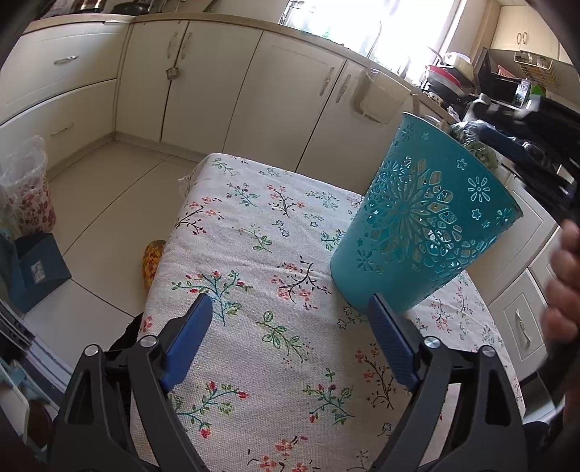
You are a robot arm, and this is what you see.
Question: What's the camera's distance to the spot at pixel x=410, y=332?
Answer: ~75 mm

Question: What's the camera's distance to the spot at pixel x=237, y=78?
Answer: ~768 mm

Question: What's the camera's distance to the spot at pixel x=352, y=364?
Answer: ~146 mm

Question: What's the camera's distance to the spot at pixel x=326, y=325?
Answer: ~166 mm

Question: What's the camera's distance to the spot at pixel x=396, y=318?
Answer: ~85 mm

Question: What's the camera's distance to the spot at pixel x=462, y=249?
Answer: ~117 mm

